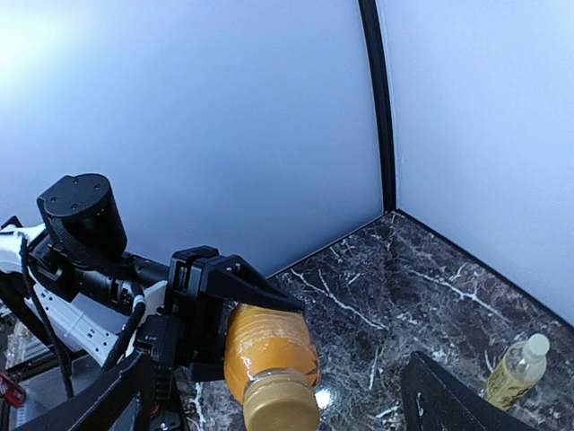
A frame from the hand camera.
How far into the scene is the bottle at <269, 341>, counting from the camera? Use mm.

176 mm

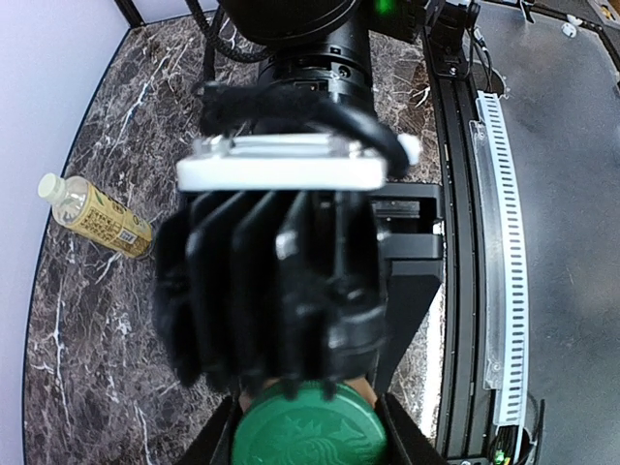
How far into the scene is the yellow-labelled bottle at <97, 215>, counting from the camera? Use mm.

342 mm

